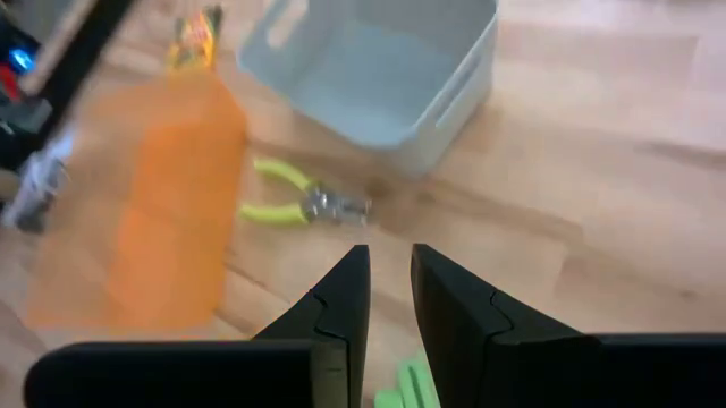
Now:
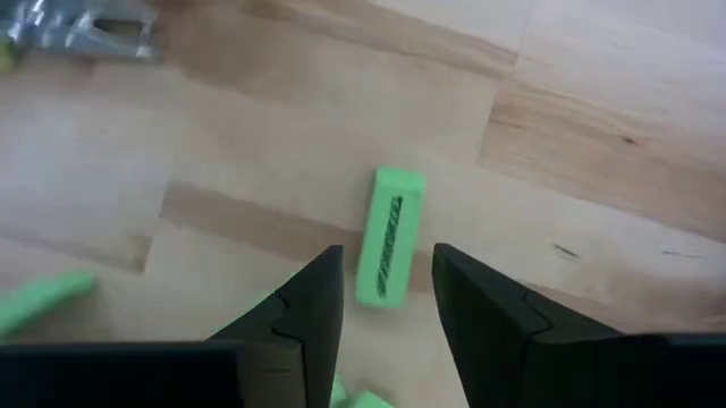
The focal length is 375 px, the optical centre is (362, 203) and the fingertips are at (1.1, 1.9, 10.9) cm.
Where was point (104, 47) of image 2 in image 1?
[347, 218]
